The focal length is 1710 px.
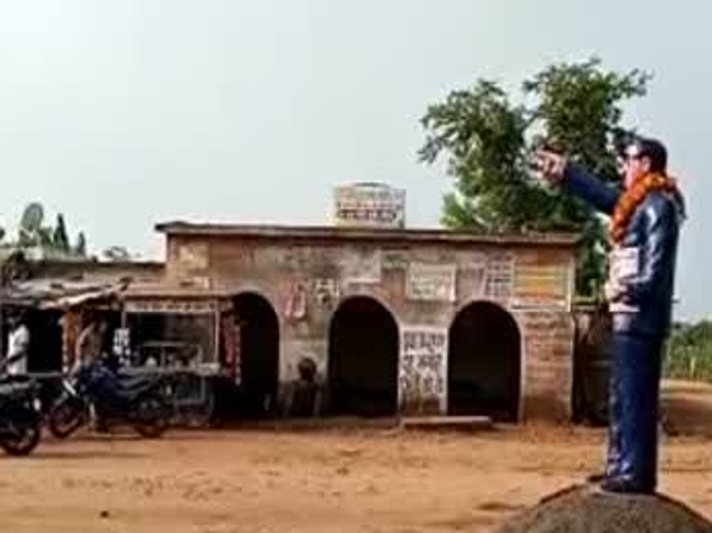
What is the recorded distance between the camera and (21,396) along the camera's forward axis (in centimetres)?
2041

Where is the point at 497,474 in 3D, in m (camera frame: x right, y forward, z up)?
(1.60, 19.45, -2.36)

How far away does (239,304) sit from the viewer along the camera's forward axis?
95.3 feet

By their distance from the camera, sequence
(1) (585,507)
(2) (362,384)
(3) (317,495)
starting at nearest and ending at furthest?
(1) (585,507), (3) (317,495), (2) (362,384)

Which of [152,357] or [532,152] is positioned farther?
[152,357]

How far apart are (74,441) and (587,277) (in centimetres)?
1896

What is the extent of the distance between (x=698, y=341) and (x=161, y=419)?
57402 millimetres

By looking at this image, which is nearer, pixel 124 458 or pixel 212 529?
pixel 212 529

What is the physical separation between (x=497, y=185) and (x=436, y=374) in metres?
13.1

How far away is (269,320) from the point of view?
30.1 metres

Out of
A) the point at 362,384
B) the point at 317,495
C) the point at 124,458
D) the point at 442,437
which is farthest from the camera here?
the point at 362,384

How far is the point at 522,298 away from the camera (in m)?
27.8

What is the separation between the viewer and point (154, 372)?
24267 mm

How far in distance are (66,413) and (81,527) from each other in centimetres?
1006

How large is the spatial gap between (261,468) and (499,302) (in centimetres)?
931

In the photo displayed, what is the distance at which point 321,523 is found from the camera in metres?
13.7

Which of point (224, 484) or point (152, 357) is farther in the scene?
point (152, 357)

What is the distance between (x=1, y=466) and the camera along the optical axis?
18.5m

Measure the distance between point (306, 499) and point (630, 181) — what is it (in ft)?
22.4

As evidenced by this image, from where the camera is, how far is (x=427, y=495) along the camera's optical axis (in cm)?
1644

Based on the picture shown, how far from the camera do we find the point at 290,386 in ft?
91.6

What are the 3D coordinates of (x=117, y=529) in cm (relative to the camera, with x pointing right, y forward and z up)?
(-182, 1297, -201)

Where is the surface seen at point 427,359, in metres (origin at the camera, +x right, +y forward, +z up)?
(1.16, 27.79, -1.51)
